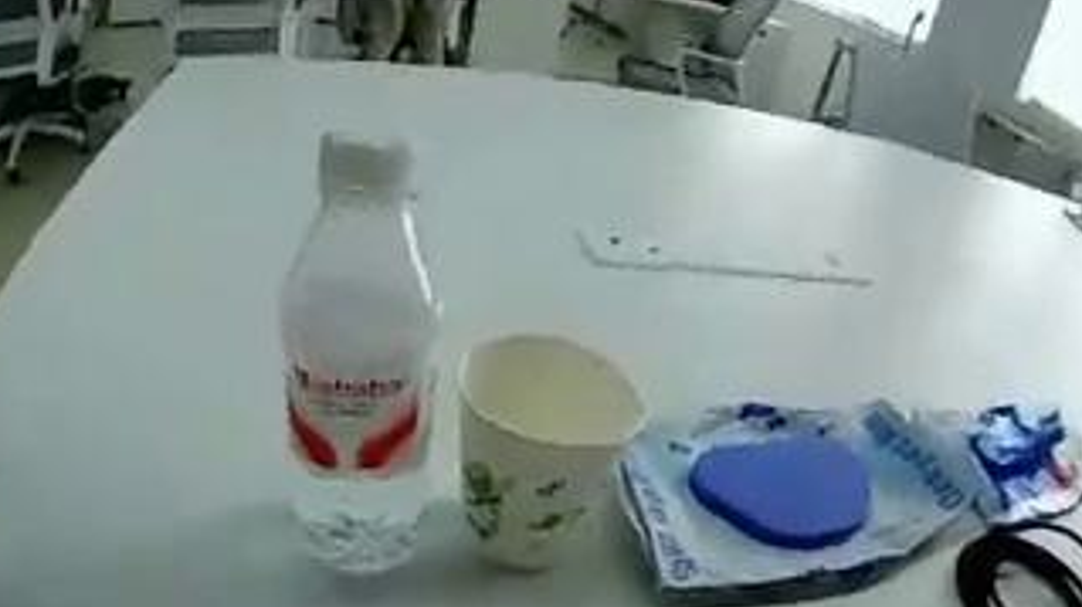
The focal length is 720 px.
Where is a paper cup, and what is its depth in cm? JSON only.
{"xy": [551, 408], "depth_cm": 29.2}
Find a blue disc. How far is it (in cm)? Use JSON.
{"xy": [798, 490], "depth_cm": 36.9}
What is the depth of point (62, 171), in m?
2.007
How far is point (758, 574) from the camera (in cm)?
31.6
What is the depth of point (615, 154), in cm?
77.5
